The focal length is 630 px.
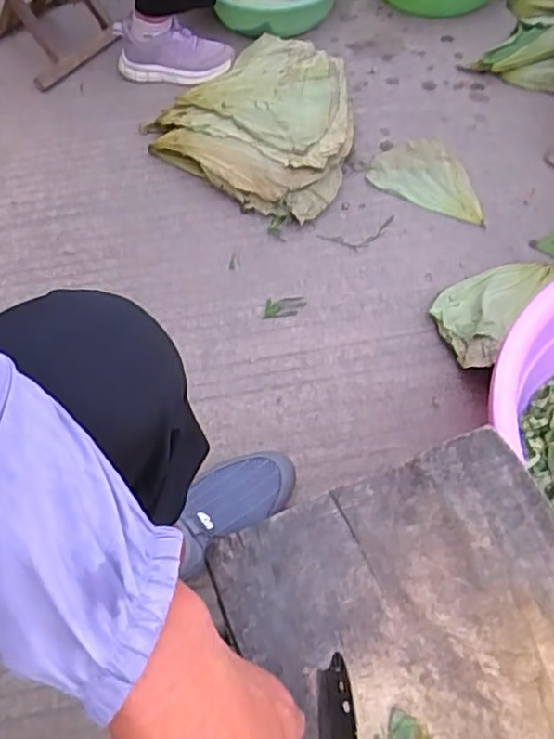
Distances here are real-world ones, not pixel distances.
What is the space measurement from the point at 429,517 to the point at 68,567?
0.367 meters

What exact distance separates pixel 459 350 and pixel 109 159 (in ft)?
2.417

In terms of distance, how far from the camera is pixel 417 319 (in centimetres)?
99.1

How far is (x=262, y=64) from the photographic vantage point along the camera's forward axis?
1214 millimetres

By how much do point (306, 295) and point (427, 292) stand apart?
0.624 ft

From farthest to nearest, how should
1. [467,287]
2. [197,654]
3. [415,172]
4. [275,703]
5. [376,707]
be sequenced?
[415,172] > [467,287] > [376,707] > [275,703] > [197,654]

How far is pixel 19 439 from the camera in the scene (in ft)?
0.925

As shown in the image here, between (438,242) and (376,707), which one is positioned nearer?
(376,707)

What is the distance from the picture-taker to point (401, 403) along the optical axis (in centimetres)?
92.3

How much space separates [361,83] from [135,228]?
585mm

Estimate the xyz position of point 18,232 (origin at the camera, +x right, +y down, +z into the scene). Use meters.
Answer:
(-0.458, -0.242, 1.078)

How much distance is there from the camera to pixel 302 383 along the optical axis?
93.9cm

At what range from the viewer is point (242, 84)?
1.189m

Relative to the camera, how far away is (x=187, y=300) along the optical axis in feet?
3.322

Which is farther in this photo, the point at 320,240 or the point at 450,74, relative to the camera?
the point at 450,74

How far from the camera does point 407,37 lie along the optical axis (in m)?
1.346

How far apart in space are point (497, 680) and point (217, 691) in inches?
11.74

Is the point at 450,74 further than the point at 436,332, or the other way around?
the point at 450,74

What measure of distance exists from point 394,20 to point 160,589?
56.79 inches

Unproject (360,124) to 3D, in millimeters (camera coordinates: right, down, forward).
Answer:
(163, -479, 1218)

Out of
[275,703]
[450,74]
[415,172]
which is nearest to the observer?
[275,703]

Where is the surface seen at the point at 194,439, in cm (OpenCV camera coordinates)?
(-8.4, 7.0, 64.4)

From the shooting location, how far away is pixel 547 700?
49.7 centimetres
